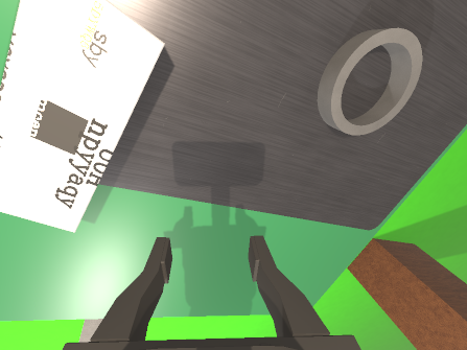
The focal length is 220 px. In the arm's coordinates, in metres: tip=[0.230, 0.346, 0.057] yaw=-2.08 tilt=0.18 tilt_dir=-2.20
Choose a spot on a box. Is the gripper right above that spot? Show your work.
Box: pixel (63, 106)
Where the gripper would land: (185, 151)
Error right in the picture ≈ -0.086 m
Error up in the picture ≈ 0.061 m
Picture right, in the arm's axes = (cos(yaw), sin(yaw)) = (cos(-2.08), sin(-2.08)) = (-0.487, -0.873)
Picture up, in the arm's axes = (-sin(yaw), cos(yaw)) = (0.873, -0.487)
Move = error right · picture right + error up · picture up = -0.086 · (-0.487, -0.873) + 0.061 · (0.873, -0.487) = (0.095, 0.045) m
New position = tip + move = (0.230, 0.346) + (0.095, 0.045) = (0.325, 0.391) m
Length of the move = √(0.095² + 0.045²) = 0.105 m
Lined up (within 0.02 m)? 0.105 ≥ 0.02, so no
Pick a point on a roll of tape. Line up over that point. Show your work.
Roll of tape: pixel (394, 91)
Where the gripper would land: (185, 151)
Error right in the picture ≈ 0.233 m
Error up in the picture ≈ 0.054 m
Picture right, in the arm's axes = (cos(yaw), sin(yaw)) = (cos(-2.08), sin(-2.08)) = (-0.487, -0.873)
Picture up, in the arm's axes = (-sin(yaw), cos(yaw)) = (0.873, -0.487)
Move = error right · picture right + error up · picture up = 0.233 · (-0.487, -0.873) + 0.054 · (0.873, -0.487) = (-0.066, -0.230) m
New position = tip + move = (0.230, 0.346) + (-0.066, -0.230) = (0.164, 0.116) m
Length of the move = √((-0.066)² + (-0.230)²) = 0.239 m
Lined up before the move (within 0.02 m)? 0.239 ≥ 0.02, so no
